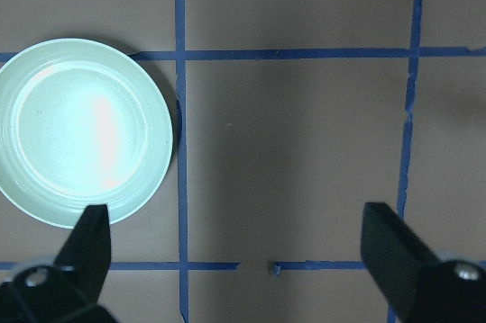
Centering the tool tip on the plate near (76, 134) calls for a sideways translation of 15.3 centimeters left.
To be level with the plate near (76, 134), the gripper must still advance 27.9 centimeters.
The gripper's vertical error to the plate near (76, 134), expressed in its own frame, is 4.2 centimeters down.
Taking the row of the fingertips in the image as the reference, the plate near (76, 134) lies above it.
